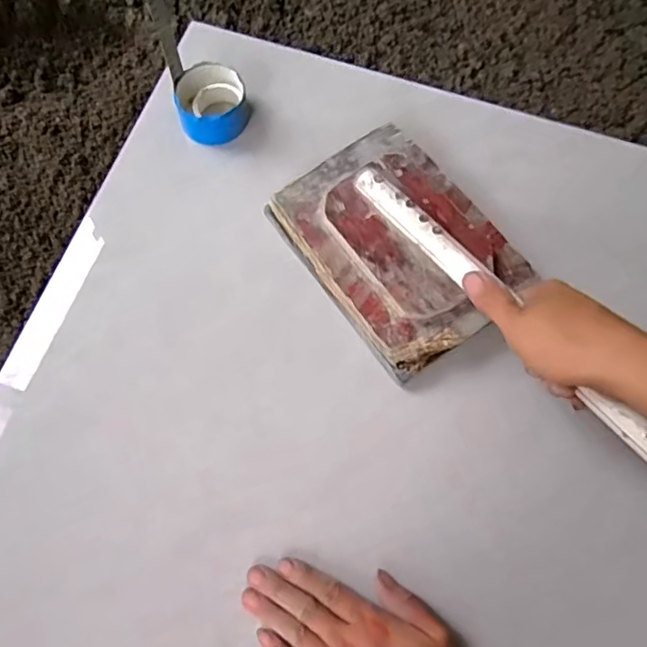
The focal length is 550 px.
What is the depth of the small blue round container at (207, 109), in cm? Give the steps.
Opposite edges: (212, 63), (212, 146)
Real span ≈ 9.1 cm
Apparent span = 146 - 63 = 83 px
Depth = focal length × real span / apparent span = 550 × 9.1 / 83 = 60.3 cm
